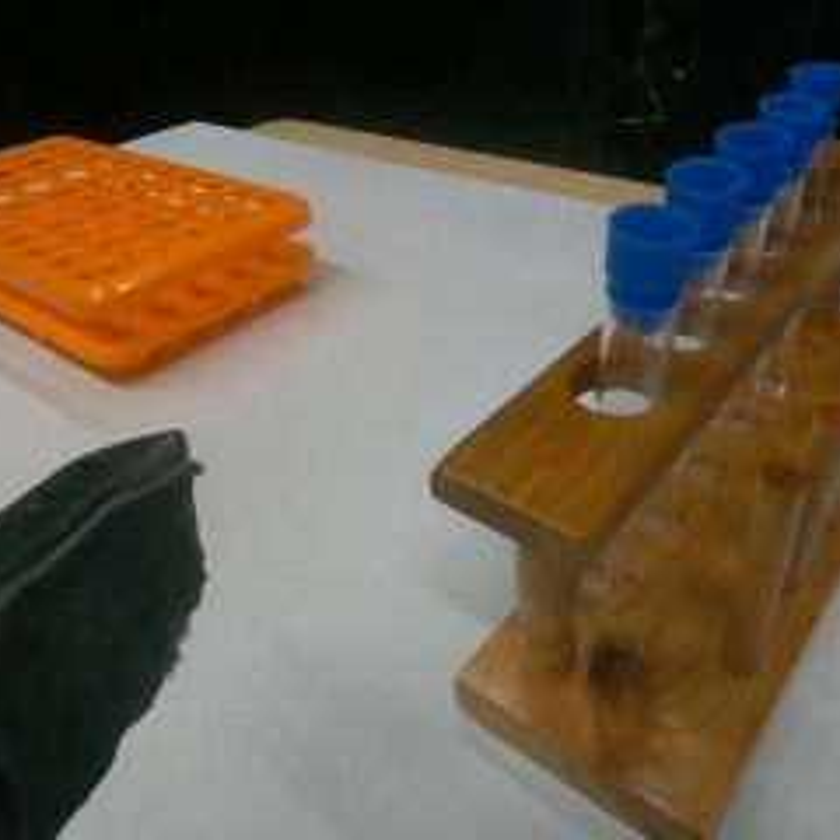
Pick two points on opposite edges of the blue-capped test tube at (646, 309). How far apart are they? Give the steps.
True span ≈ 4.1 cm
Edge pixels: (640, 412), (654, 206)
Span in the image = √((654 − 640)² + (412 − 206)²) = 206 px
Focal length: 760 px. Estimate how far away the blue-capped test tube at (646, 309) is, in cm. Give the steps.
Distance from the camera = focal length × true span / span in the image = 760 × 4.1 / 206 = 15.1 cm
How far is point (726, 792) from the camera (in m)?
0.16
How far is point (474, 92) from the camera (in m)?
1.60
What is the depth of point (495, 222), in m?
0.46
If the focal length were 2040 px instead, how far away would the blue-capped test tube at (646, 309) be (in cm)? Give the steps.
Distance from the camera = focal length × true span / span in the image = 2040 × 4.1 / 206 = 40.6 cm
